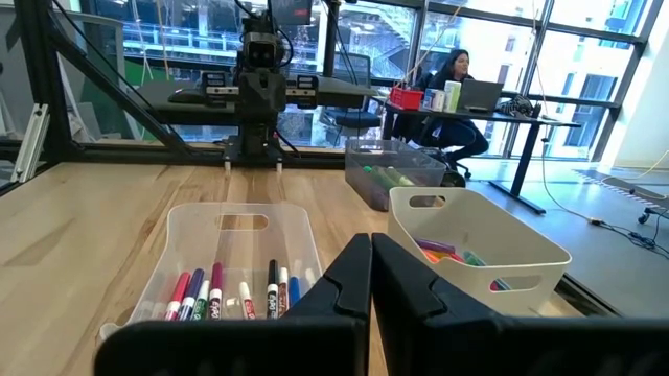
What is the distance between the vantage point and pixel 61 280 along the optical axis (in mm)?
341

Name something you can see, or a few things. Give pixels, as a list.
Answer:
- seated person (458, 77)

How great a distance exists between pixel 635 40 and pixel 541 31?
1268mm

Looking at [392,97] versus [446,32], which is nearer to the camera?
[392,97]

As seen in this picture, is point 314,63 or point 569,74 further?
point 569,74

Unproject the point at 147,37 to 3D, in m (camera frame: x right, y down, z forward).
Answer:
(-1.836, -1.431, 3.181)

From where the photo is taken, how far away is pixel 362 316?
58 millimetres

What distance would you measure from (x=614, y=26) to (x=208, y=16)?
14.752 feet

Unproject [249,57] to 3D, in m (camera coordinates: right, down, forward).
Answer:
(-0.149, -0.210, 0.546)

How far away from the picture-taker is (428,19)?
350.0 cm

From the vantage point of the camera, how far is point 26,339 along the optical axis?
27.2 centimetres

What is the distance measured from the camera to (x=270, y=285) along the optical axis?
348 millimetres

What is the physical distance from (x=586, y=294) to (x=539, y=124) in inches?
107.81

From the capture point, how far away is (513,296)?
0.325 m

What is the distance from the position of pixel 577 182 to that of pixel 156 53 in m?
4.775

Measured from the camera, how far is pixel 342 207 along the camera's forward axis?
58.5 cm

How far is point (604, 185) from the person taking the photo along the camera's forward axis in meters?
3.910

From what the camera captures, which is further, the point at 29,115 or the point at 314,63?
the point at 314,63
